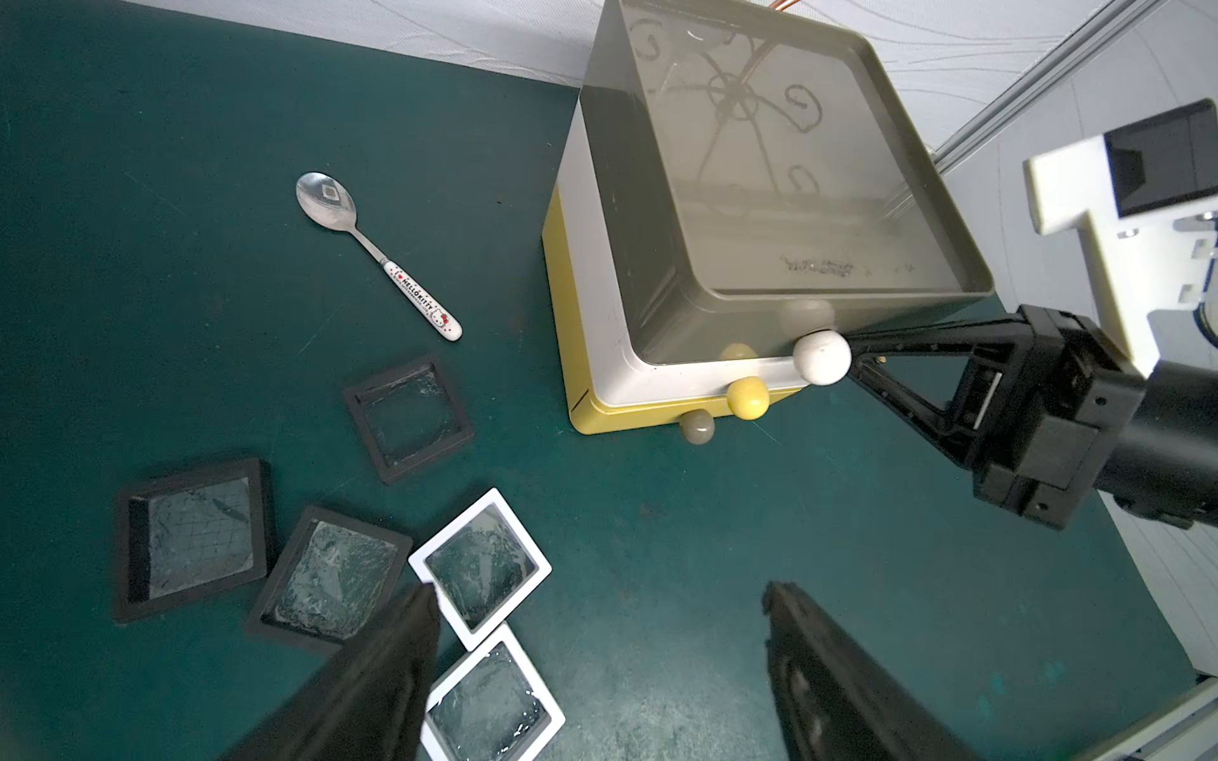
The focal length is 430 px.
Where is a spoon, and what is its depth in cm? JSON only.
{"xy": [323, 196], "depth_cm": 34.2}
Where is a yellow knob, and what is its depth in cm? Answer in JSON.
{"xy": [746, 392], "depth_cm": 28.2}
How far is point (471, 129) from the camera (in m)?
0.43
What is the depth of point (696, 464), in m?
0.38
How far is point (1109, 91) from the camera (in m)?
0.56
